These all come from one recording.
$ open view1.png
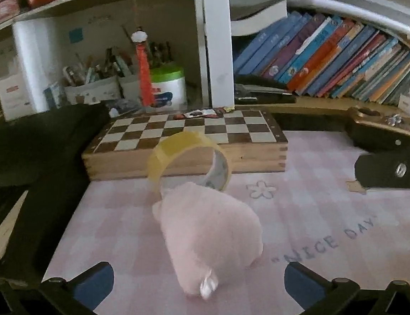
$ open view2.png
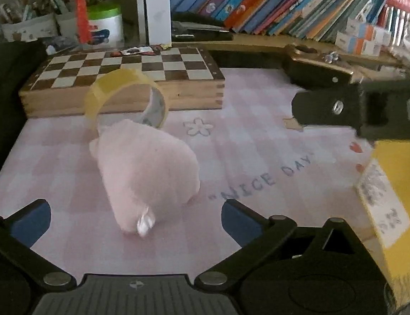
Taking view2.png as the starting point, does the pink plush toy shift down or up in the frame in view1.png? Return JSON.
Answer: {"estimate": "down"}
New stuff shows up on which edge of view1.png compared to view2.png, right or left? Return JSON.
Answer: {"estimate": "left"}
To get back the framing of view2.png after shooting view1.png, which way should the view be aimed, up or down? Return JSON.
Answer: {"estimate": "down"}
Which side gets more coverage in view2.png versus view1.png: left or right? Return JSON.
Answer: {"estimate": "right"}
